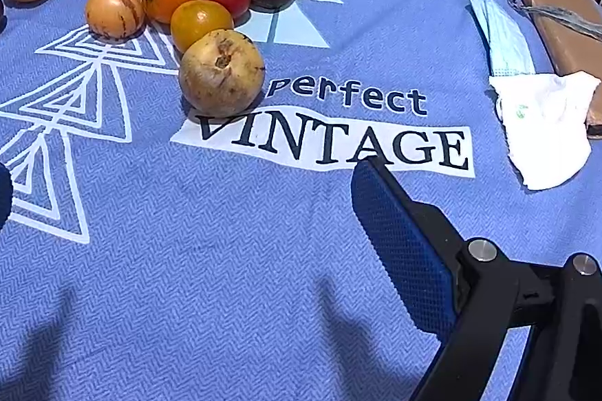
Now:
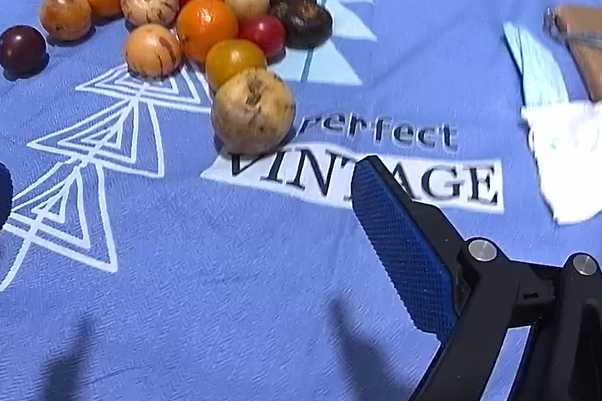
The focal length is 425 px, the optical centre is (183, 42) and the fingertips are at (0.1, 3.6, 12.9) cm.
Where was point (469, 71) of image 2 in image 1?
[436, 38]
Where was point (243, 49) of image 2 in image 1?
[209, 10]
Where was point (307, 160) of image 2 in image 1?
[278, 123]
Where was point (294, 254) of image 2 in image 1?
[269, 220]
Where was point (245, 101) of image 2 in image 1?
[215, 63]
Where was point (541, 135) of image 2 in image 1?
[509, 104]
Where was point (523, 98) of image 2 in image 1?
[490, 67]
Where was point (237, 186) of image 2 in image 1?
[208, 150]
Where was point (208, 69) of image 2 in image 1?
[173, 30]
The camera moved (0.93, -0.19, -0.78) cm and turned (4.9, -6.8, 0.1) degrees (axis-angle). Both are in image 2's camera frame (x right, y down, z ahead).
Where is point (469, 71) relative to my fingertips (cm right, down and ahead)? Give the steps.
Match in image 1: (436, 38)
Lens distortion: too large to triangulate
Estimated depth ~ 24.7 cm
Right of the camera ~ 19.9 cm
Down from the camera ~ 2.0 cm
Offset = (right, down, depth) - fingertips = (19.9, 2.0, 24.7) - (0.1, 3.6, 12.9) = (19.8, -1.6, 11.8) cm
If I closed now, would that point be between the fingertips? no
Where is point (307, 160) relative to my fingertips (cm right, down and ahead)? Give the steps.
Match in image 1: (278, 123)
Lens distortion: too large to triangulate
Estimated depth ~ 20.9 cm
Right of the camera ~ 6.5 cm
Down from the camera ~ 6.2 cm
Offset = (right, down, depth) - fingertips = (6.5, 6.2, 20.9) - (0.1, 3.6, 12.9) = (6.4, 2.6, 8.0) cm
If I closed now, would that point be between the fingertips? no
